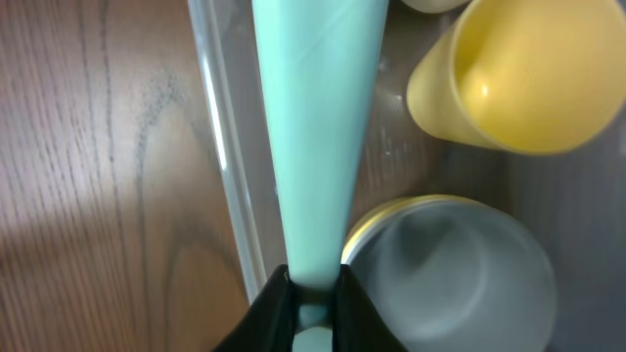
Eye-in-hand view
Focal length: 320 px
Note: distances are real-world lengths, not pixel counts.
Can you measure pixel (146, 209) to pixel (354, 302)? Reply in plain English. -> ~0.198 meters
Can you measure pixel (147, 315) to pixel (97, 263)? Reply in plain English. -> ~0.052 meters
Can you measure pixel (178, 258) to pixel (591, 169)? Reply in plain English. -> ~0.306 meters
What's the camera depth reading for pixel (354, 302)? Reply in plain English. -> Roughly 0.066 meters from the viewpoint.
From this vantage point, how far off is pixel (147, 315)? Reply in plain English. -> 0.233 meters, roughly.
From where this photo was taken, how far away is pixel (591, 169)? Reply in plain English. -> Around 0.228 meters.
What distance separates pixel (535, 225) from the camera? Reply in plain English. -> Roughly 0.233 meters from the viewpoint.
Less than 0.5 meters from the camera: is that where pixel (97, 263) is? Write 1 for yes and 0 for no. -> 1
